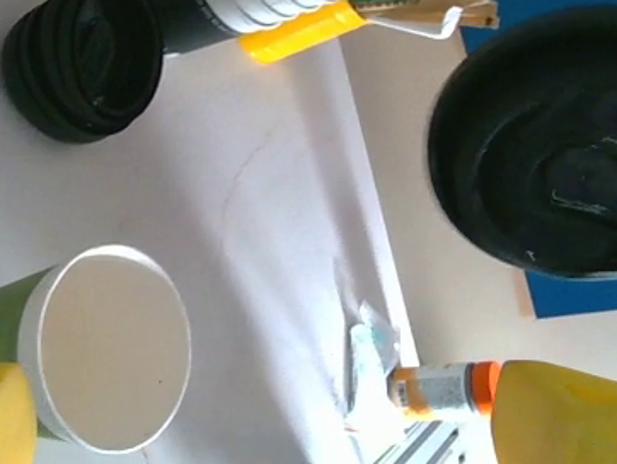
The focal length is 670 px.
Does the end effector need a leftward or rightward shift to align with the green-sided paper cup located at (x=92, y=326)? left
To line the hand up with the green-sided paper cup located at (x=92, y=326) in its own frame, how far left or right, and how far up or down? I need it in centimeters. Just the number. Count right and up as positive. [-7.2, -12.6]
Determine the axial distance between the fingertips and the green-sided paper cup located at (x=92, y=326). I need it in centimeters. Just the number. 16.0
